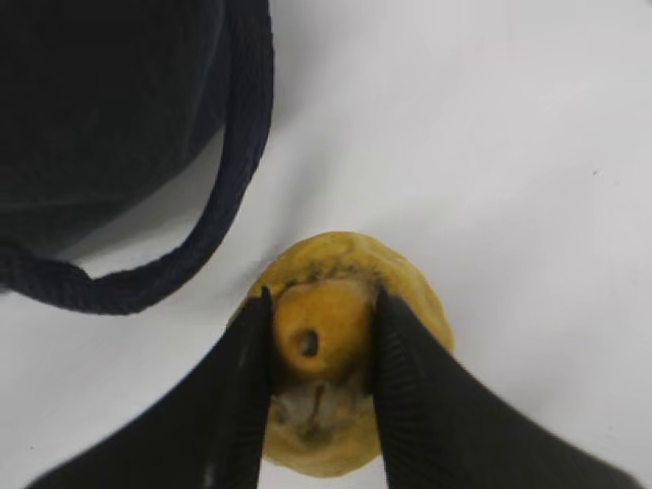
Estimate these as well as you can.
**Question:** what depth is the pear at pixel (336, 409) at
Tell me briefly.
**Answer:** Approximately 10.7 cm.

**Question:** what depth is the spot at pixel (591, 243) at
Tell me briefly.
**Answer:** Approximately 27.0 cm.

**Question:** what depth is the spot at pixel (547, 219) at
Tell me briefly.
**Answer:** Approximately 27.3 cm.

